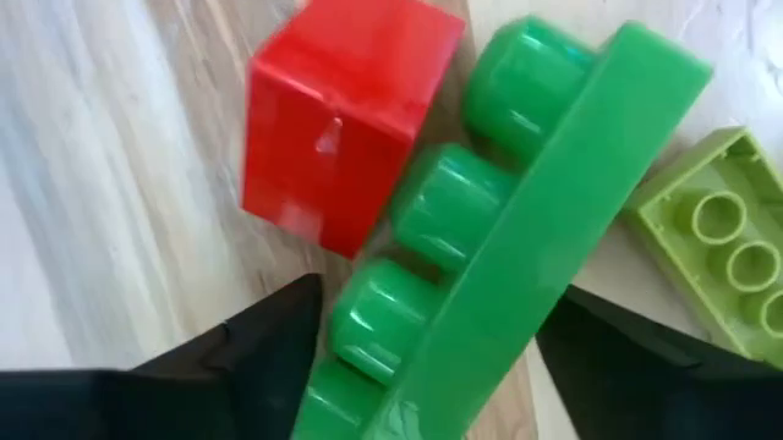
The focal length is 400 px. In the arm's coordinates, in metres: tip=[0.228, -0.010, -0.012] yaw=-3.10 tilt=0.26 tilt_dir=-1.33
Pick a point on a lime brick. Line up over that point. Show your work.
Lime brick: pixel (716, 238)
Spot straight below the gripper: (430, 292)
Error right in the image ~ 0.069 m
Error up in the image ~ 0.016 m
Image right, in the arm's axes = (cos(yaw), sin(yaw)) = (cos(-3.10), sin(-3.10)) = (-0.999, -0.042)
Image up, in the arm's axes = (-sin(yaw), cos(yaw)) = (0.042, -0.999)
Move = error right * image right + error up * image up = 0.069 * (-0.999, -0.042) + 0.016 * (0.042, -0.999) = (-0.068, -0.019) m
Target = tip + move = (0.228, -0.010) + (-0.068, -0.019) = (0.160, -0.029) m
Length of the move = sqrt((-0.068)**2 + (-0.019)**2) = 0.071 m
Already lined up (within 0.02 m)? 0.071 >= 0.02, so no
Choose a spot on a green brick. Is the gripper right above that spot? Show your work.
Green brick: pixel (489, 258)
Spot straight below the gripper: (430, 292)
Error right in the image ~ 0.011 m
Error up in the image ~ 0.015 m
Image right, in the arm's axes = (cos(yaw), sin(yaw)) = (cos(-3.10), sin(-3.10)) = (-0.999, -0.042)
Image up, in the arm's axes = (-sin(yaw), cos(yaw)) = (0.042, -0.999)
Move = error right * image right + error up * image up = 0.011 * (-0.999, -0.042) + 0.015 * (0.042, -0.999) = (-0.010, -0.015) m
Target = tip + move = (0.228, -0.010) + (-0.010, -0.015) = (0.218, -0.025) m
Length of the move = sqrt((-0.010)**2 + (-0.015)**2) = 0.018 m
Lined up (within 0.02 m)? 0.018 < 0.02, so yes
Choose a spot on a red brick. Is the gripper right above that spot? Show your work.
Red brick: pixel (344, 116)
Spot straight below the gripper: (430, 292)
Error right in the image ~ -0.016 m
Error up in the image ~ 0.041 m
Image right, in the arm's axes = (cos(yaw), sin(yaw)) = (cos(-3.10), sin(-3.10)) = (-0.999, -0.042)
Image up, in the arm's axes = (-sin(yaw), cos(yaw)) = (0.042, -0.999)
Move = error right * image right + error up * image up = -0.016 * (-0.999, -0.042) + 0.041 * (0.042, -0.999) = (0.018, -0.040) m
Target = tip + move = (0.228, -0.010) + (0.018, -0.040) = (0.246, -0.050) m
Length of the move = sqrt(0.018**2 + (-0.040)**2) = 0.044 m
Lined up (within 0.02 m)? 0.044 >= 0.02, so no
